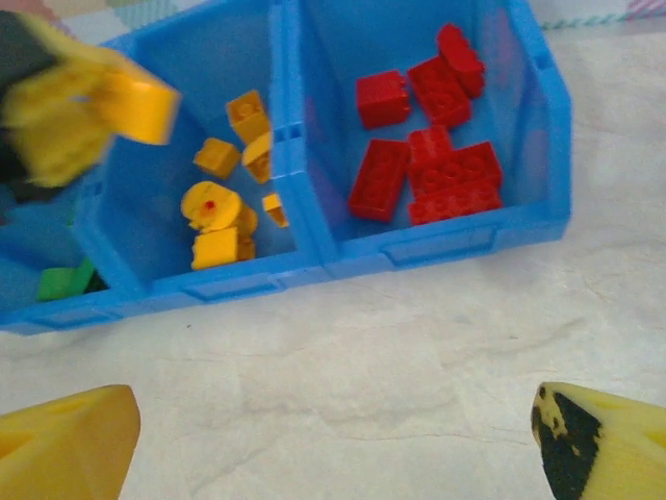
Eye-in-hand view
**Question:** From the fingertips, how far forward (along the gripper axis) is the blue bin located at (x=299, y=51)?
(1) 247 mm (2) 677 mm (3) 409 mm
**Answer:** (1) 247 mm

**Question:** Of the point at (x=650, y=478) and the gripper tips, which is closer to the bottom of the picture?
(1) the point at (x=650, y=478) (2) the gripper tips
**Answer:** (1) the point at (x=650, y=478)

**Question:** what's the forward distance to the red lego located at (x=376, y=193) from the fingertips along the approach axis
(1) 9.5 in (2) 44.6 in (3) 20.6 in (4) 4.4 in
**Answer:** (1) 9.5 in

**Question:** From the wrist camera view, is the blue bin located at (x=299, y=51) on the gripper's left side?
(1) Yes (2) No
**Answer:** (1) Yes

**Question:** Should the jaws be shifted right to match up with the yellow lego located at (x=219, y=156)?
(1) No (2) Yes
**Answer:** (1) No

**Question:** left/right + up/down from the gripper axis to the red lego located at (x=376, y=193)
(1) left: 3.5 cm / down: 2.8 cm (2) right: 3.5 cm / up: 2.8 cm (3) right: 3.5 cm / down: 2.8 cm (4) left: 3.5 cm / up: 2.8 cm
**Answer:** (3) right: 3.5 cm / down: 2.8 cm

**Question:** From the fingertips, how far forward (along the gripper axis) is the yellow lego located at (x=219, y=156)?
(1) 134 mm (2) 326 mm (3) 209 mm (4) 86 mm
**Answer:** (2) 326 mm

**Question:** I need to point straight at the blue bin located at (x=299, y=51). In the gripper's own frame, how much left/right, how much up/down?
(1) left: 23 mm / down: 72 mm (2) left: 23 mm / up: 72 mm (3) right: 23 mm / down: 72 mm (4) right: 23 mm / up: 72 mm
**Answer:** (2) left: 23 mm / up: 72 mm

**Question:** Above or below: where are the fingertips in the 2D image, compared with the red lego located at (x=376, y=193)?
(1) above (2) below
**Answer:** (2) below

